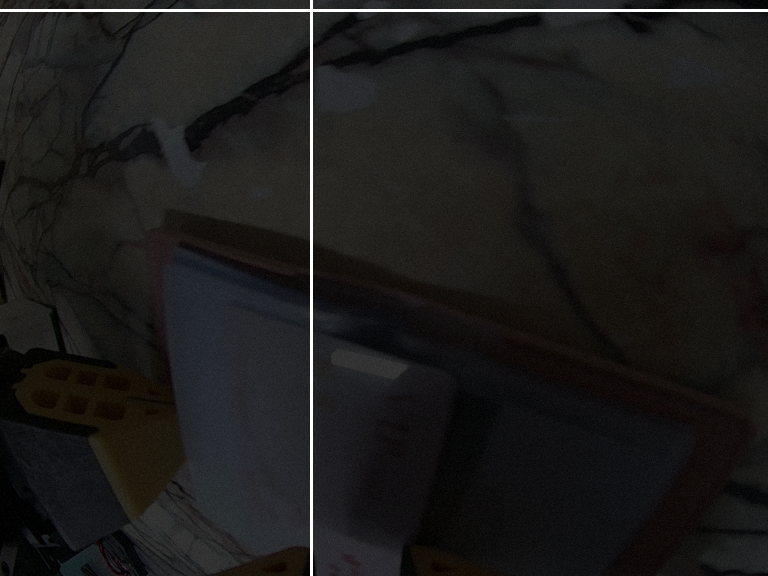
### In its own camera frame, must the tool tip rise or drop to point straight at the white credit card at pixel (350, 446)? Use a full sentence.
From the wrist cam's viewpoint, getting the tool on the white credit card at pixel (350, 446) means going up.

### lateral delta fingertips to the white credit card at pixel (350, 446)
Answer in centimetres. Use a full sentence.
To line the gripper up with the white credit card at pixel (350, 446), it needs to move 0.5 cm left.

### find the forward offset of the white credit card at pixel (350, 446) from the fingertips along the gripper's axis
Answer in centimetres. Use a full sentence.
The along-axis distance from the fingertips to the white credit card at pixel (350, 446) works out to 1.1 cm.

